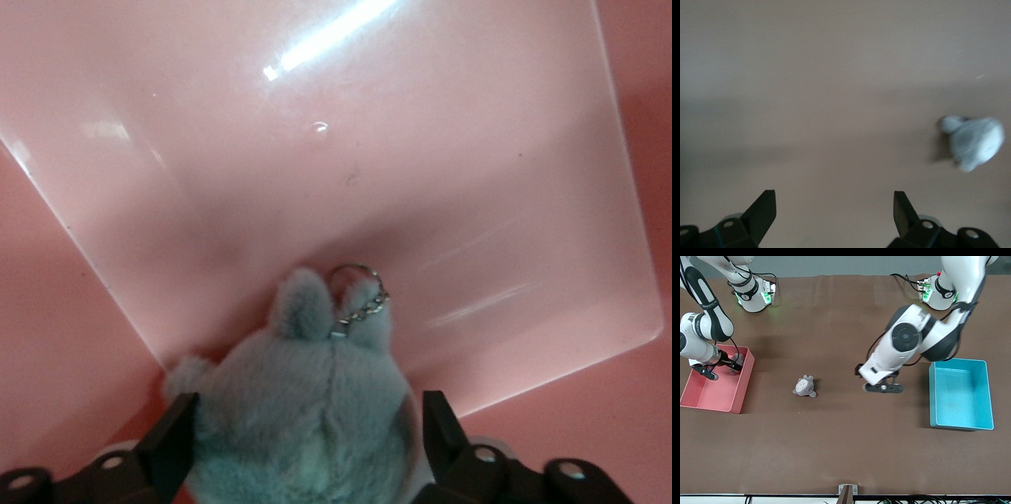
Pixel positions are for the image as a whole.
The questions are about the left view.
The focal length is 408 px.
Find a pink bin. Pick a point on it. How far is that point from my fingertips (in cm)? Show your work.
Where the fingertips would meet: at (311, 401), depth ≈ 16.4 cm
Pink bin: at (367, 158), depth ≈ 15.9 cm
Forward = object depth - fingertip depth = 15.9 - 16.4 = -0.5 cm
Right of the fingertips ≈ 2.2 cm
Down from the fingertips ≈ -9.7 cm
Distance = √(forward² + right² + down²) = √((-0.5)² + 2.2² + (-9.7)²) = 10.0 cm
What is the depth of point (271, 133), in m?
0.15
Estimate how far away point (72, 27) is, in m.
0.14
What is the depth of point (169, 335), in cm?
18.0
